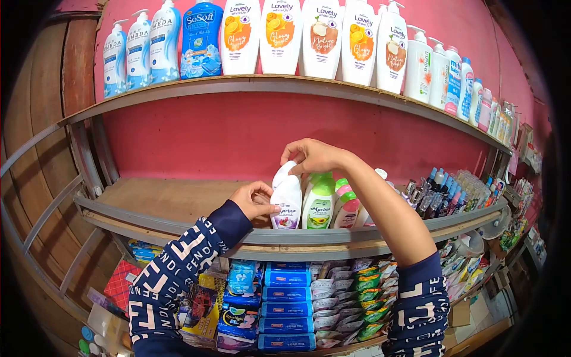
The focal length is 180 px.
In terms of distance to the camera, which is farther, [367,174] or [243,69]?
[243,69]

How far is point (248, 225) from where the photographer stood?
1.055 feet

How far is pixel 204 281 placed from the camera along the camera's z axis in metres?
0.649

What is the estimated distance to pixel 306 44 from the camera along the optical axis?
11.07 inches

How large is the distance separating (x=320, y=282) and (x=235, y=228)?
19.84 inches

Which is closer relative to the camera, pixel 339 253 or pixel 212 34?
pixel 212 34

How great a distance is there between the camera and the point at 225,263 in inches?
28.82

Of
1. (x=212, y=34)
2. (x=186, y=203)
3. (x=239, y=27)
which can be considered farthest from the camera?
(x=186, y=203)

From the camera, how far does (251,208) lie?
1.094 ft

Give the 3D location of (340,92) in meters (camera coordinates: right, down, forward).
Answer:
(0.120, -0.165, 0.311)

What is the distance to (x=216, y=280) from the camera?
67.9 cm

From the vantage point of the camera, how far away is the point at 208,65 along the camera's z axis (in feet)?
1.065

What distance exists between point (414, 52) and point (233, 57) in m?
0.404

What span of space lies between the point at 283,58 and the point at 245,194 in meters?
0.277

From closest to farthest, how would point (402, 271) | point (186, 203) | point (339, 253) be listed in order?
1. point (402, 271)
2. point (339, 253)
3. point (186, 203)

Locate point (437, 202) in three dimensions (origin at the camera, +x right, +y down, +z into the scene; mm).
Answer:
(476, 71, 384)

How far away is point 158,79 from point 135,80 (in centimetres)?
10.6

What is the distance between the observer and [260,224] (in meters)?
0.472

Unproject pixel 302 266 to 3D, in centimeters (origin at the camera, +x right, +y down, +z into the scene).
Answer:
(10.2, 37.6, 71.0)

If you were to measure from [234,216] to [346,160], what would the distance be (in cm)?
20.9

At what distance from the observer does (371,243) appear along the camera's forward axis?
397 millimetres

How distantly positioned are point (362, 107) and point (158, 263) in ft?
2.188

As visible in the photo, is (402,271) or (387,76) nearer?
(402,271)
